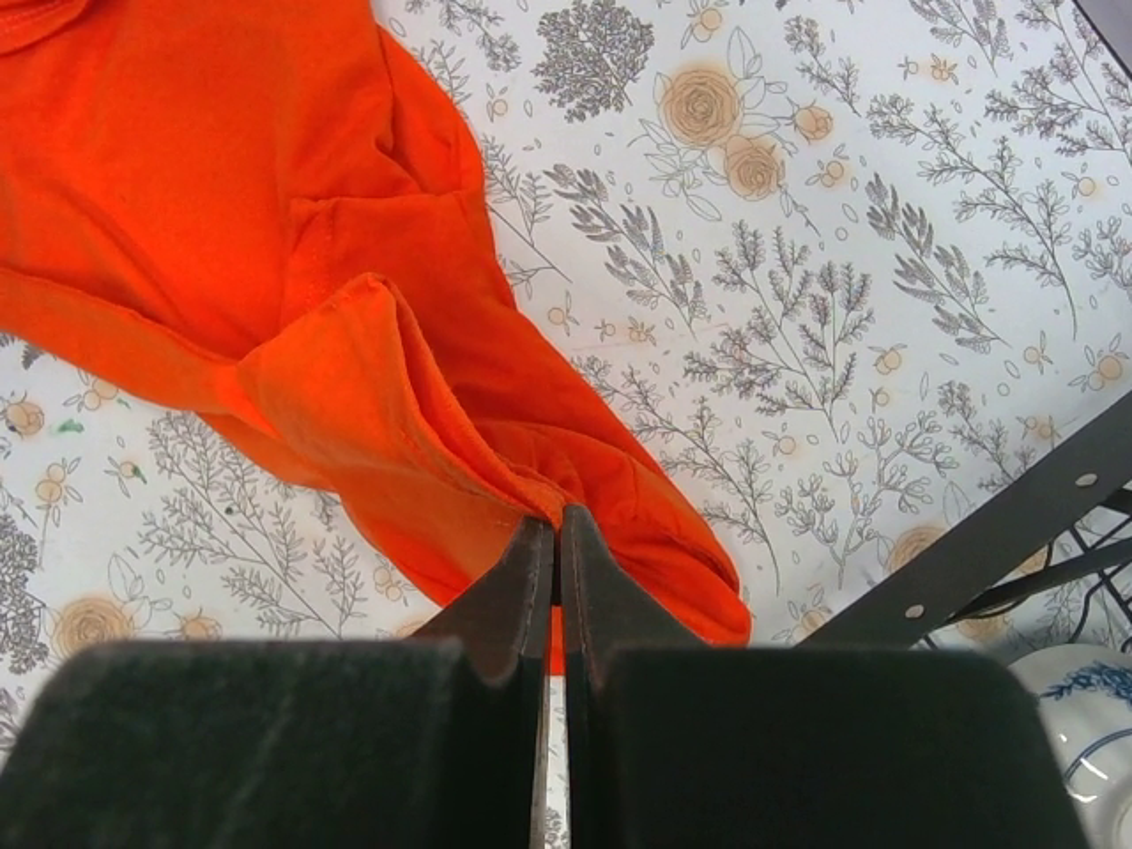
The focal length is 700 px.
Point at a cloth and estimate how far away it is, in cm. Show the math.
Pixel: (244, 230)
Edges: (277, 474), (477, 155)
Size in pixels = sqrt((477 - 277)**2 + (474 - 155)**2) = 377 px
Actual size ~ 18.5 cm
Depth = focal length * actual size / size in pixels = 700 * 18.5 / 377 = 34.4 cm
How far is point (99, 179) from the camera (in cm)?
33.9
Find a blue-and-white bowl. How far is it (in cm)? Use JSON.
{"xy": [1079, 681], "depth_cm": 31.9}
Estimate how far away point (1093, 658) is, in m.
0.33
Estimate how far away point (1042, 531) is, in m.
0.29
